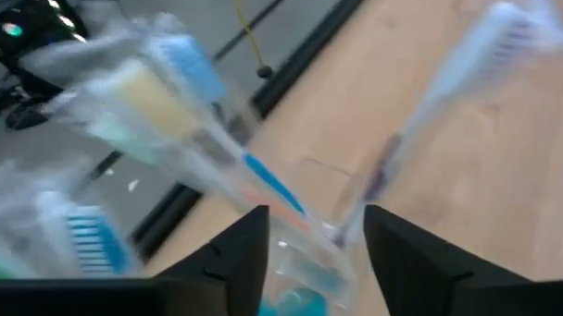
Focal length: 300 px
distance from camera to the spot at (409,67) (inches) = 12
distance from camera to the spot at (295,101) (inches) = 12
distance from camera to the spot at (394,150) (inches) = 10
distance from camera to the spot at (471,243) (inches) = 8
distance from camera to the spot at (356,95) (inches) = 11
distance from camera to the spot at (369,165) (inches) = 10
